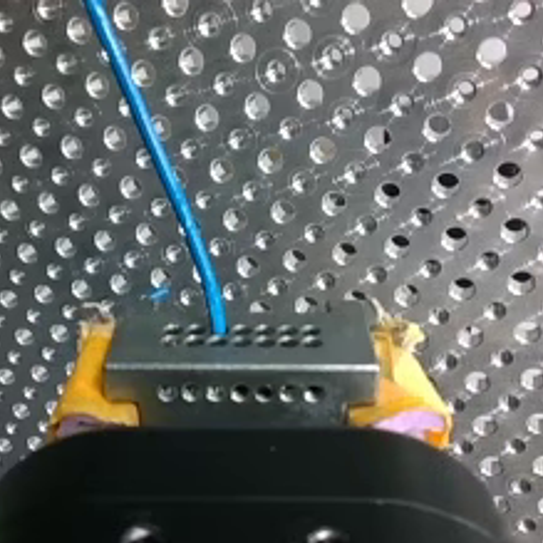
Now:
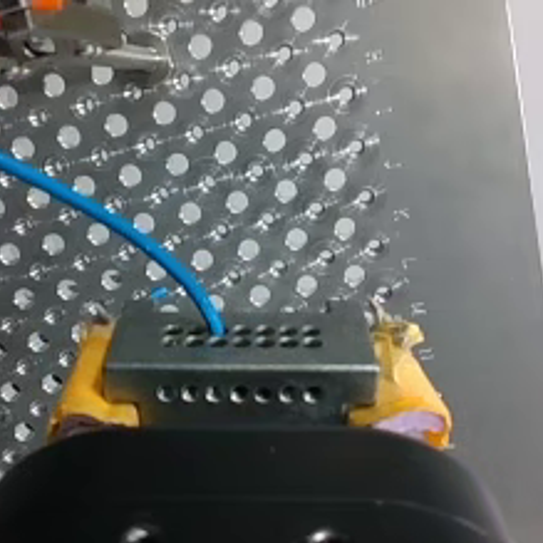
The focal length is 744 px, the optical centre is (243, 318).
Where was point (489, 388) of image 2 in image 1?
out of view
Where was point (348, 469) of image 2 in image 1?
on the gripper
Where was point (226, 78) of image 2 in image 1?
out of view
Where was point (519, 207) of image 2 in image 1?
out of view
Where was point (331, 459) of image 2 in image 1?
on the gripper
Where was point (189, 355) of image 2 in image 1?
moved
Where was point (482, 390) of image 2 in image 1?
out of view
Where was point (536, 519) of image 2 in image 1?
out of view
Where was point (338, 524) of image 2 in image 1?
on the gripper
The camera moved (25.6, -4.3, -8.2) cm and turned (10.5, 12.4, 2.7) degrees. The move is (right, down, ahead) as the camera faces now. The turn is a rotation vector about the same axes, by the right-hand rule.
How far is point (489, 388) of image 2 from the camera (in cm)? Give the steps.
Same point in image 1: out of view, so can't triangulate
Depth ≈ 34.4 cm
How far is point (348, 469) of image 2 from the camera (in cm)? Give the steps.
Same point in image 1: it moves with the camera, so can't triangulate
Depth ≈ 8.5 cm
